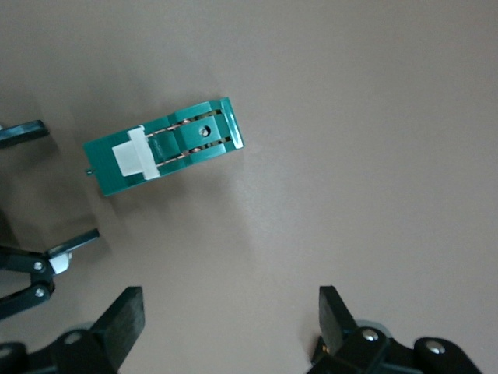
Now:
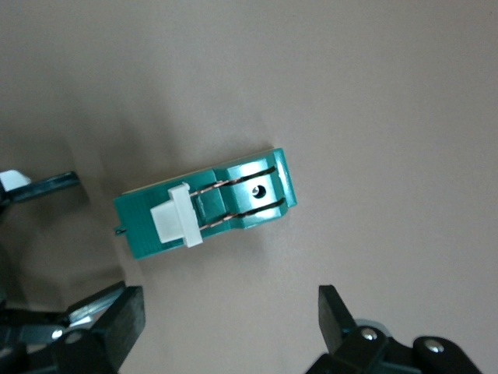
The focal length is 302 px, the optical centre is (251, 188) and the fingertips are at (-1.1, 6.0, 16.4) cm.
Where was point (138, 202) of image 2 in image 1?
[103, 145]
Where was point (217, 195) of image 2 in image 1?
[171, 137]
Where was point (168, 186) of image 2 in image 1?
[128, 130]
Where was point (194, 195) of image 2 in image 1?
[150, 136]
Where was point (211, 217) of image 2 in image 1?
[167, 156]
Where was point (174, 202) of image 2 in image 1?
[132, 141]
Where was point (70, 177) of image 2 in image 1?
[37, 124]
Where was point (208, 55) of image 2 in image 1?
[162, 18]
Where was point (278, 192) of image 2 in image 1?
[222, 132]
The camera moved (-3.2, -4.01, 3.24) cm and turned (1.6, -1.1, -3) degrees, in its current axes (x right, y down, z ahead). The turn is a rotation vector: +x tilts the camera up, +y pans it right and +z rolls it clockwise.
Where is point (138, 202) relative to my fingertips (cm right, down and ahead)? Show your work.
Match in image 1: (103, 145)
Lens distortion: small
With the camera's turn undone = (103, 145) rotated by (-1.6, 1.1, 3) degrees = (113, 146)
Shift in y = 146 - 202 = -56 px
Pixels from centre = 146 - 188 = -42 px
Depth = (focal length · move down - pixels from centre · move ahead) / shift = (302 · (-4.01) - (-42) · 3.24) / (-56) = (-1211.02 - (-136.08)) / (-56) = -1074.94 / (-56) = 19.2 cm
Right of the camera = (x - centre x) · depth / focal length = (138 - 251) · 19.2 / 302 = -7.2 cm
Down from the camera = (y - centre y) · depth / focal length = (202 - 188) · 19.2 / 302 = 0.9 cm
From the fingertips = (right, down, depth) - fingertips = (-7.2, 0.9, 19.2) - (-1.1, 6.0, 16.4) = (-6.1, -5.1, 2.8) cm
Between the fingers? no
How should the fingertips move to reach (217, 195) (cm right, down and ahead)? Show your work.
Match in image 1: (171, 137)
Lens distortion: small
With the camera's turn undone = (171, 137) rotated by (-1.6, 1.1, 3) degrees = (180, 142)
Shift in y = 142 - 195 = -53 px
Pixels from centre = 142 - 188 = -46 px
Depth = (focal length · move down - pixels from centre · move ahead) / shift = (302 · (-4.01) - (-46) · 3.24) / (-53) = (-1211.02 - (-149.04)) / (-53) = -1061.98 / (-53) = 20.0 cm
Right of the camera = (x - centre x) · depth / focal length = (217 - 251) · 20.0 / 302 = -2.3 cm
Down from the camera = (y - centre y) · depth / focal length = (195 - 188) · 20.0 / 302 = 0.5 cm
From the fingertips = (right, down, depth) - fingertips = (-2.3, 0.5, 20.0) - (-1.1, 6.0, 16.4) = (-1.2, -5.5, 3.6) cm
Between the fingers? no
